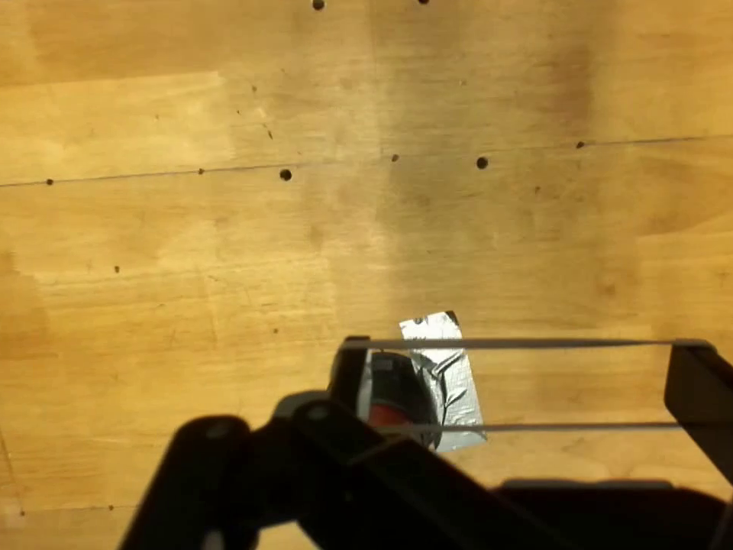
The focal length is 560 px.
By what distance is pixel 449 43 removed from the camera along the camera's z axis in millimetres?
419

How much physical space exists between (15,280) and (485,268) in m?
0.40

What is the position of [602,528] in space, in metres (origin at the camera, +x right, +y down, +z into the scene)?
(0.036, 0.039, 0.083)

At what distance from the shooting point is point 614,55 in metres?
0.41

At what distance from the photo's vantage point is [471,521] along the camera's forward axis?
0.255 feet

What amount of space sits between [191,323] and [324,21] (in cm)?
27.3

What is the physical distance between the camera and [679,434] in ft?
1.55

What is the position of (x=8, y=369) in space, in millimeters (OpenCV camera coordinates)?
(-321, 85, 536)

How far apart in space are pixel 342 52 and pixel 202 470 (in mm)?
389

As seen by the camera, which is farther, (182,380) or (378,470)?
(182,380)

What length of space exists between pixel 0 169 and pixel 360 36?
315mm

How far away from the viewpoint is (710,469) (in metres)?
0.48

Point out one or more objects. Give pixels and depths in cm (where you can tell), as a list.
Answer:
- thin pale rubber band [520, 344]
- cup [399, 384]: 45.2 cm

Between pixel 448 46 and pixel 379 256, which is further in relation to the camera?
pixel 379 256

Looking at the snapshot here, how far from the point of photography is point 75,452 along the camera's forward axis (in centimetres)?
54.9

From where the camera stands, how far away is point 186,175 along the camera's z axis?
470mm

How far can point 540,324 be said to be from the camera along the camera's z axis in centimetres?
46.6

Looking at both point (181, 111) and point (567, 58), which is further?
point (181, 111)
